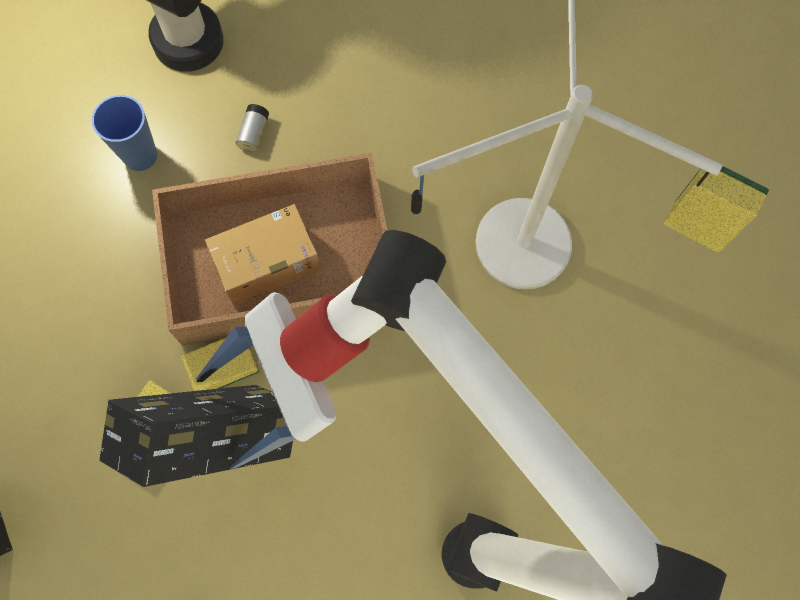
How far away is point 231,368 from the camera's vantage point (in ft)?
3.760

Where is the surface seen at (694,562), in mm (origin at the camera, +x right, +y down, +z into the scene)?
(214, 191, 632)

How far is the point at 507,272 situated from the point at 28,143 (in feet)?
2.365

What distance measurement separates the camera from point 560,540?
1.108 metres

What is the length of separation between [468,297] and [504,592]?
38.9 cm

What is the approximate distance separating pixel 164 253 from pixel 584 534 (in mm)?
699

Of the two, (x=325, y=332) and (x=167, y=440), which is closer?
(x=325, y=332)

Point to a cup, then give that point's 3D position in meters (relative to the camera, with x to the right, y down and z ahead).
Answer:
(120,125), at (-0.394, -0.246, 1.226)

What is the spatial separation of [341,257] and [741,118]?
0.632 meters

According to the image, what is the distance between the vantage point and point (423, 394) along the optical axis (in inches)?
45.83

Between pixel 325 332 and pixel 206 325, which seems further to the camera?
pixel 206 325

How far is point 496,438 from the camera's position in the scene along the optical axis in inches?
27.69

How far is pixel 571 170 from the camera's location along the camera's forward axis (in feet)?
4.159

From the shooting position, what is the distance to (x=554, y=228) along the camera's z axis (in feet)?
4.017

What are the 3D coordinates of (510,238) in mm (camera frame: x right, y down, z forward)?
(155, -86, 1219)

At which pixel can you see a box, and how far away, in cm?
(263,254), 115.0 cm

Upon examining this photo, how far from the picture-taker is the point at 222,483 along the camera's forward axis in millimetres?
1126

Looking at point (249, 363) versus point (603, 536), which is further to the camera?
point (249, 363)

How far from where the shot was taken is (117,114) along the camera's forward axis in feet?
3.954
